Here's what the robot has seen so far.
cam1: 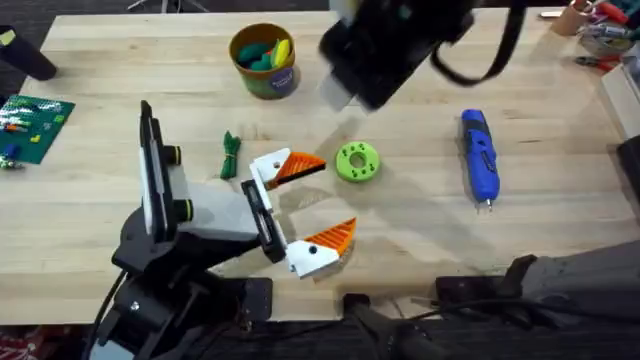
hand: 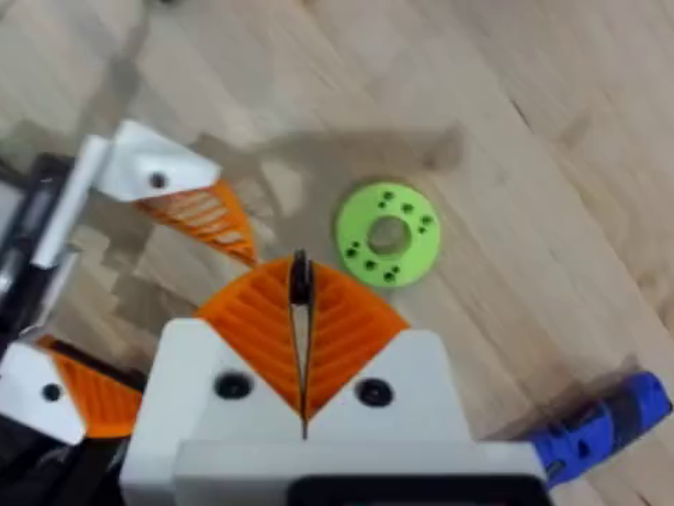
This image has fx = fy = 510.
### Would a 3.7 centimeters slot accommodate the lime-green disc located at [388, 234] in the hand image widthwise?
no

